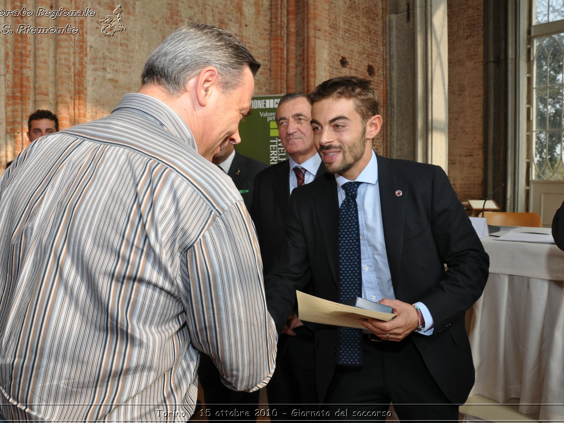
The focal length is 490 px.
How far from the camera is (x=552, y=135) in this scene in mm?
12825

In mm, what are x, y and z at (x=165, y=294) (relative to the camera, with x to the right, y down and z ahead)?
(-258, 183, 1077)

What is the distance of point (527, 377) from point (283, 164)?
7.05 ft

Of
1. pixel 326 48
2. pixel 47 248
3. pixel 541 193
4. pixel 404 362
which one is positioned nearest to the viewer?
pixel 47 248

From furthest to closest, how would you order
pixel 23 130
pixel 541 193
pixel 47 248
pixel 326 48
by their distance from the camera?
pixel 541 193
pixel 326 48
pixel 23 130
pixel 47 248

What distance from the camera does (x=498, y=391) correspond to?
344cm

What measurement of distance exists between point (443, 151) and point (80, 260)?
7.45 m

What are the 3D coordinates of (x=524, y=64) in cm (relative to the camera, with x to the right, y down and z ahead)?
(647, -392, 1313)

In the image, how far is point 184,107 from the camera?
1.29 meters

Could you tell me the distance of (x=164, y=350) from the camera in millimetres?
1105

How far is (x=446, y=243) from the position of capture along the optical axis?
7.08 ft

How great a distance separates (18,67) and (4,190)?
6204 millimetres

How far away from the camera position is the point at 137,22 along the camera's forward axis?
7.71 metres

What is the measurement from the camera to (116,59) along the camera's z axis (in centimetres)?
746

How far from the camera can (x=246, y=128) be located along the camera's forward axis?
768cm

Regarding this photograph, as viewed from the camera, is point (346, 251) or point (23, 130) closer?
point (346, 251)

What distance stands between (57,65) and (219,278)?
675 cm

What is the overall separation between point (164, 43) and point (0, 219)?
62 cm

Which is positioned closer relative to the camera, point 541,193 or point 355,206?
point 355,206

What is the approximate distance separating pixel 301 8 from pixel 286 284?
8849mm

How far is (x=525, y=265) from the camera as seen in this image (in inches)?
130

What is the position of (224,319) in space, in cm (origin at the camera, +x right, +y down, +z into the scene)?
(-13, 24, 109)

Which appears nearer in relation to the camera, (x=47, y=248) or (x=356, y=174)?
(x=47, y=248)
